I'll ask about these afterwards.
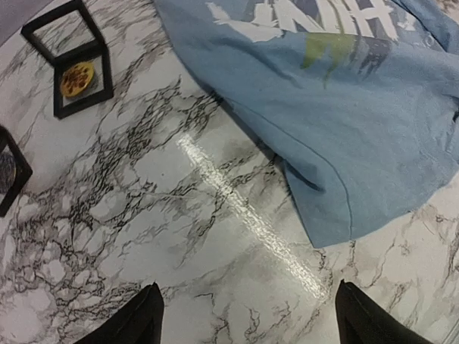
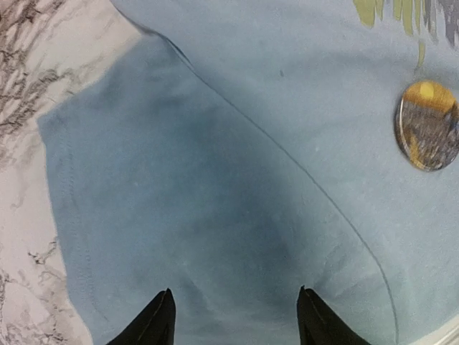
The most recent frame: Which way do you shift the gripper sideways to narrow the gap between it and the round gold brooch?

right

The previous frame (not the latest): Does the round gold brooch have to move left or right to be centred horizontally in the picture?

right

